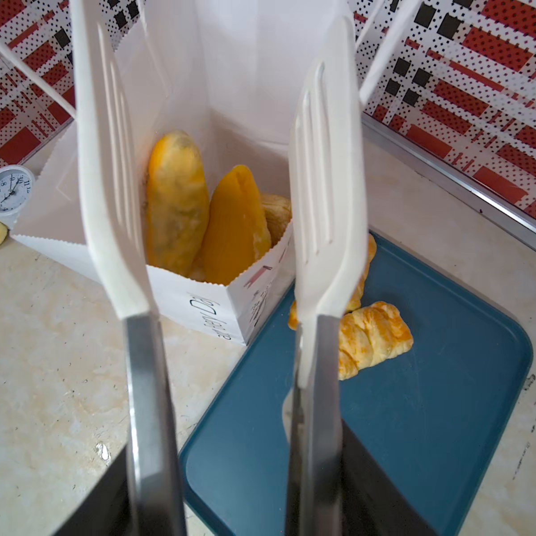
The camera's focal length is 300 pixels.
Prompt: How deep is the white paper bag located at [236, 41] relative to the fingertips, in the gripper's pointing direction? Measure in mm. Roughly is fine. Return JSON.
Response: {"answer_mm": 228}

Prompt: Is the teal tray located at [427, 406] to your left, gripper-wise? Return JSON.
Response: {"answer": false}

Prompt: How far must the arm move sideways so the gripper is aligned with the white paper bag? Measure in mm. Roughly is fine. Return JSON. Count right as positive.
Response: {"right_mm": 2}

Prompt: The golden croissant-like fake bread located at [376, 337] — how far ahead of the fingertips along the approach axis? Measure in mm. Roughly is fine. Return JSON.
Response: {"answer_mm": 193}

Prompt: what's the side-to-side gap from the fingers to the golden croissant-like fake bread located at [376, 337]
Measure in mm. Roughly is fine. Return JSON. Use signs: + is right.
Response: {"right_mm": 153}

